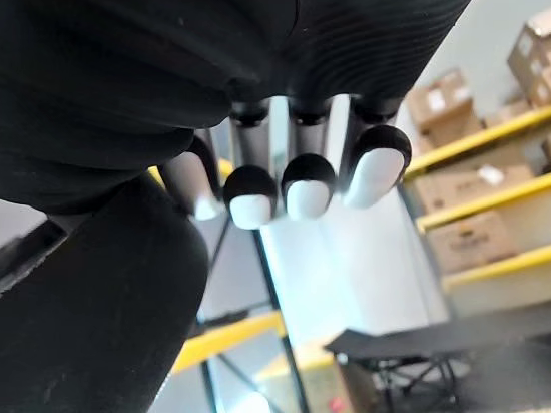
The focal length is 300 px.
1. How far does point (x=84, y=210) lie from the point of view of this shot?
Relative to the camera, point (x=84, y=210) sits at a depth of 8.7 centimetres.
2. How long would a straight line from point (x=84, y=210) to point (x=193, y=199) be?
In the real scene, point (x=84, y=210) and point (x=193, y=199) are separated by 3.4 centimetres, point to point.
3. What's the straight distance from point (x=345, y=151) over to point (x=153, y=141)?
The 3D distance between point (x=345, y=151) and point (x=153, y=141) comes to 7.0 centimetres.
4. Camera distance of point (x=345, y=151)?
The camera sees point (x=345, y=151) at a depth of 11.4 centimetres.
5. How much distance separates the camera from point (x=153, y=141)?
The camera is separated from point (x=153, y=141) by 7.0 centimetres.
